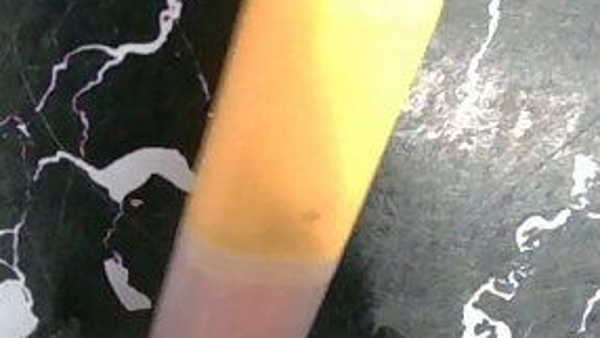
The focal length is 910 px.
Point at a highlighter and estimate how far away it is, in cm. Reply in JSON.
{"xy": [338, 11], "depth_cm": 10.3}
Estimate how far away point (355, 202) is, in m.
0.120
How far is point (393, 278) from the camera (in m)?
0.147
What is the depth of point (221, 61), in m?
0.126
